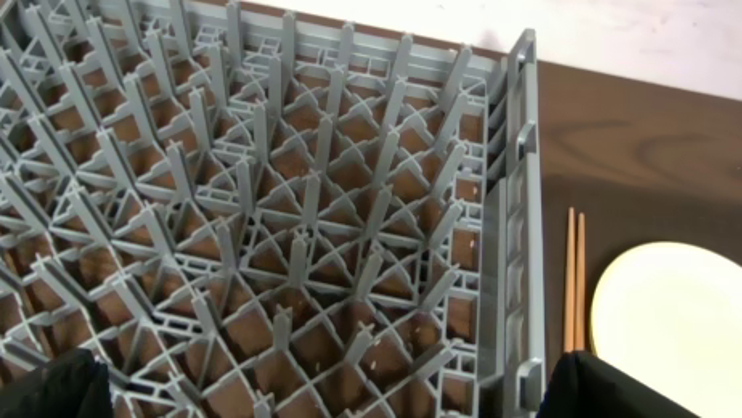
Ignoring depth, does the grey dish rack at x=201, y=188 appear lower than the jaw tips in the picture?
No.

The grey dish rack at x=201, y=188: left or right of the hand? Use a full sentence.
Aligning the TCP with the grey dish rack at x=201, y=188 requires a shift to the left.

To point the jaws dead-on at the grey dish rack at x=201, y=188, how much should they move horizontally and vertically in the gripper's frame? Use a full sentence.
The sideways and vertical offset from the gripper's axis to the grey dish rack at x=201, y=188 is 10.5 cm left and 12.2 cm down.

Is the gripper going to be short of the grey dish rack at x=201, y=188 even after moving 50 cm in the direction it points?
no

